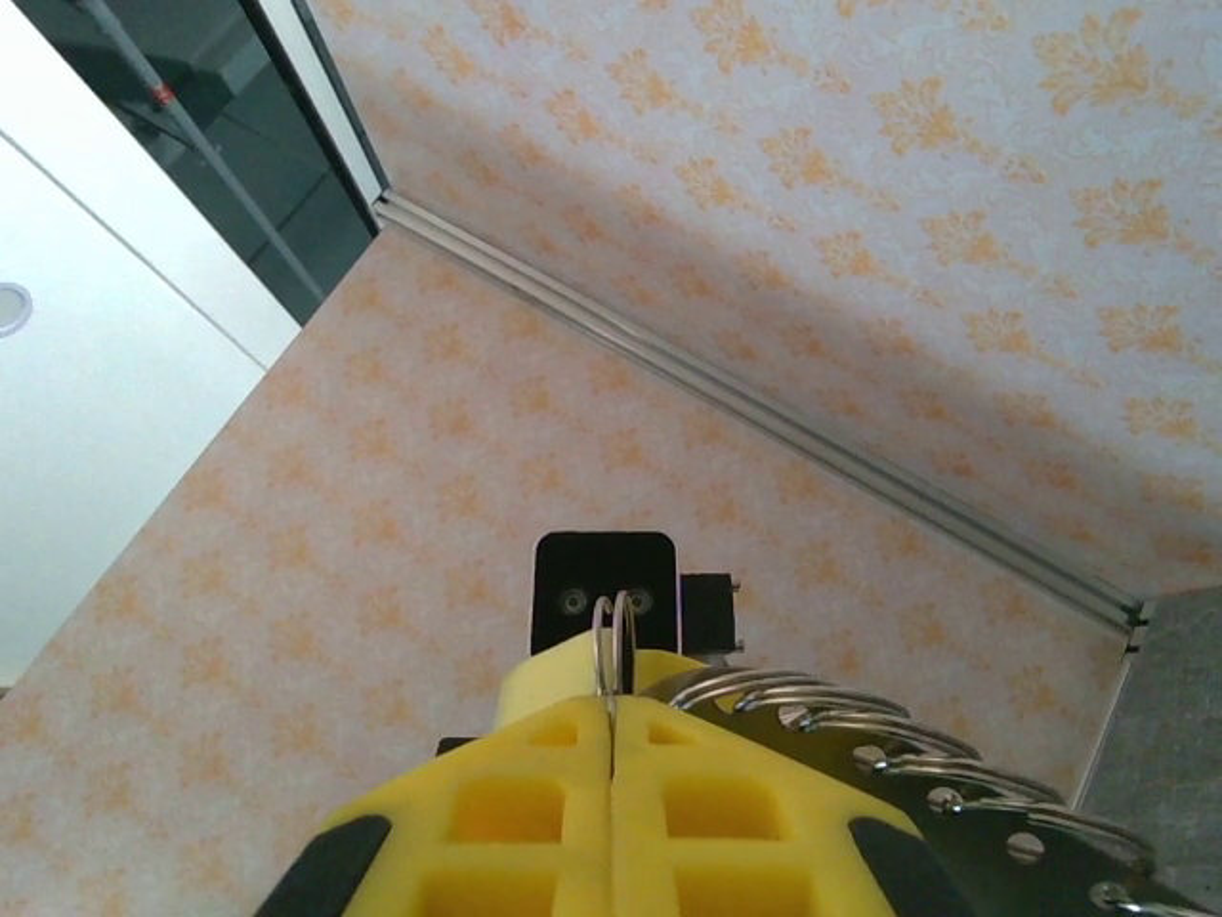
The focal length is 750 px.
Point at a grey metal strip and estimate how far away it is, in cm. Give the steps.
Location: (1104, 602)
Endpoints: (385, 199), (1134, 619)
Apparent size = √((1134 - 385)² + (619 - 199)²) = 859 px
Actual size ≈ 95.0 cm
Distance = focal length · actual size / apparent size = 750 · 95.0 / 859 = 82.9 cm
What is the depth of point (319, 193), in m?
2.932
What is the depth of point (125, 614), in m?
0.784
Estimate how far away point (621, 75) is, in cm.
52.9
